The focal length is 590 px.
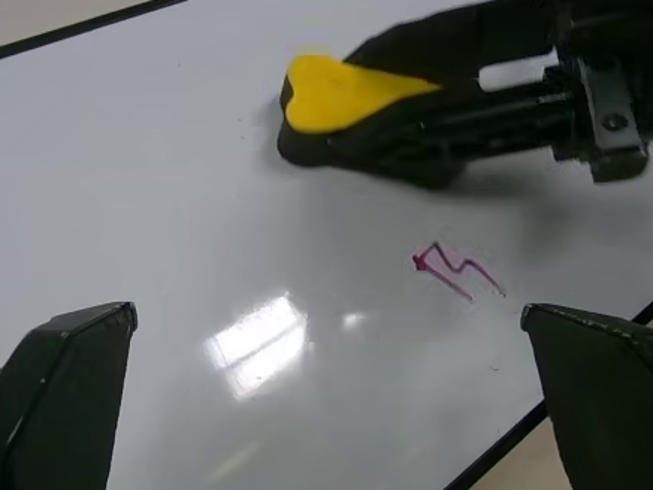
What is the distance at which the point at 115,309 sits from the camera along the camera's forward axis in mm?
95

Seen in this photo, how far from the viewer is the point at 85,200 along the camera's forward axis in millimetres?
160

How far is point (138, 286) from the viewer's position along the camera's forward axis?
0.155 meters

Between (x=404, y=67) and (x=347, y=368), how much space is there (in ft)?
0.334

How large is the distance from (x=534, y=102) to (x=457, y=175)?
0.037 meters

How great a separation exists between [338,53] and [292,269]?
8.7 cm

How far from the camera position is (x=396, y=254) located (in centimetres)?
18.6

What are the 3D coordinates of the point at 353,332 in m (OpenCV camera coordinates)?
(0.008, 0.026, 0.171)

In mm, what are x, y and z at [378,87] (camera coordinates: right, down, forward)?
(17, -51, 195)

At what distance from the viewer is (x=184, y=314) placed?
15.8 cm

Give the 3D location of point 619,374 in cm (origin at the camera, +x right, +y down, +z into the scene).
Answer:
(4.0, 1.8, 8.0)

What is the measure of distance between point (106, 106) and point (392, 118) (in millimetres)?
88

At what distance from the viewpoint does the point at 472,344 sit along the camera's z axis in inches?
7.11

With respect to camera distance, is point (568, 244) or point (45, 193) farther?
point (568, 244)

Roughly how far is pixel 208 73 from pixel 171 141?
0.030 meters

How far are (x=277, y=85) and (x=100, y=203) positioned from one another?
0.074 meters

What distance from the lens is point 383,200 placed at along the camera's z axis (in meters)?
0.193

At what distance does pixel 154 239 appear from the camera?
0.163 meters

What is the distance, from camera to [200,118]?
0.605ft
